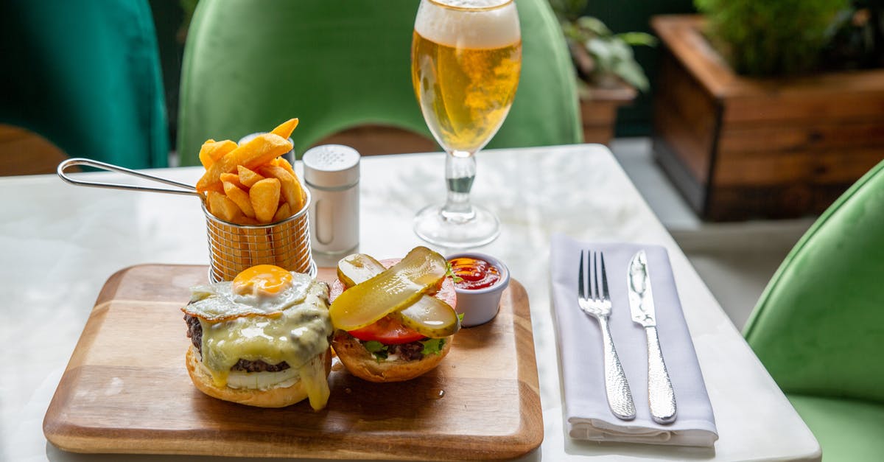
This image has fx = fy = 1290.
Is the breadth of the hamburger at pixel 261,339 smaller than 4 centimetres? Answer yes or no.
No
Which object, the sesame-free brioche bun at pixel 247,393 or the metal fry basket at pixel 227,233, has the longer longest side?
metal fry basket
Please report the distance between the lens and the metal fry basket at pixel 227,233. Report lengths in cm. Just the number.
106.8
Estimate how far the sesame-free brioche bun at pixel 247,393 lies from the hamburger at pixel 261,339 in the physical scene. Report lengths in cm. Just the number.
4.3
